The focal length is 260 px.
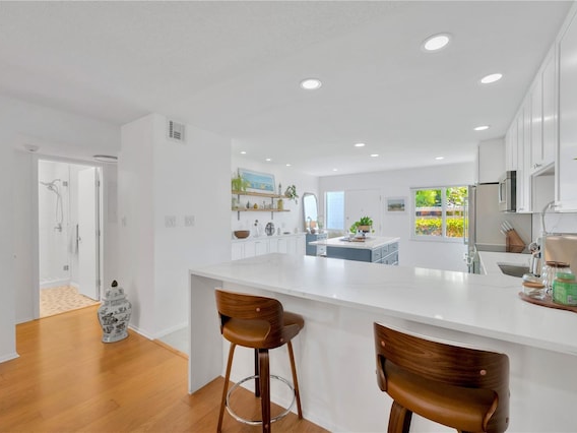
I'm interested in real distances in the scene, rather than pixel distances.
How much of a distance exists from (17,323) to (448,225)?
7.31 metres

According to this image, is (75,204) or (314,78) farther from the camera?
(75,204)

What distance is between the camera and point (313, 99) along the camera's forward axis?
2.43 m

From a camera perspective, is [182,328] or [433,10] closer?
[433,10]

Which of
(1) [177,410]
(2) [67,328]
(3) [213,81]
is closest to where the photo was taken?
(1) [177,410]

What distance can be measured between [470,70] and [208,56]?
1888mm

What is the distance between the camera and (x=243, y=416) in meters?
1.71

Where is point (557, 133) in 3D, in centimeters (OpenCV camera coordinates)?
(146, -45, 144)

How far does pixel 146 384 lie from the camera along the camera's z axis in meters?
2.04

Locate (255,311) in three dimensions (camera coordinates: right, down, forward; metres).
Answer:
(-0.17, 0.48, 1.33)

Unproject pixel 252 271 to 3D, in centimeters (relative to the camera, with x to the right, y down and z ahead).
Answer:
(-24, 37, 176)

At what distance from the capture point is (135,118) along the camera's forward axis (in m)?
2.91

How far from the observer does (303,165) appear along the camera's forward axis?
5.80 meters

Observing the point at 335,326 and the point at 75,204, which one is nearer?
the point at 335,326

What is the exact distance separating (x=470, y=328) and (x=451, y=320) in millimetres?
60

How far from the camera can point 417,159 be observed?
513 cm

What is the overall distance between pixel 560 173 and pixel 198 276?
7.52 feet

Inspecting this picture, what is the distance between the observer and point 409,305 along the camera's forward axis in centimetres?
113

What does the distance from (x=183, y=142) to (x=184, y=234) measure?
3.53 feet

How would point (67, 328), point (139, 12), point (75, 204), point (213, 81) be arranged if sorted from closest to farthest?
point (139, 12) → point (213, 81) → point (67, 328) → point (75, 204)

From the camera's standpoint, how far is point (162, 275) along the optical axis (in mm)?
2846

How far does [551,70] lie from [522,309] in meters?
1.51

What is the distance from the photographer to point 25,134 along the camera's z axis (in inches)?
97.8
